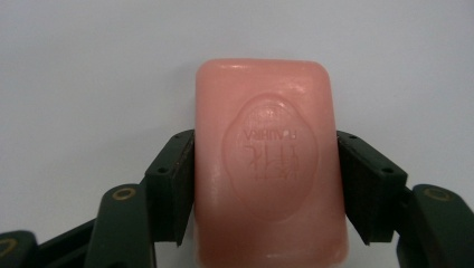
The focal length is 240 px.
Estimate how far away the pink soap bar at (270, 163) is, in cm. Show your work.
Physical size: about 4.9 cm
Opposite edges: (196, 163), (338, 163)
Apparent size = 338 - 196 = 142 px
Distance = focal length * physical size / apparent size = 240 * 4.9 / 142 = 8.3 cm
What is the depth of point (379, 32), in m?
0.130
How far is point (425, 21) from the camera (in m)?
0.134
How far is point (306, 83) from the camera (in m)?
0.086
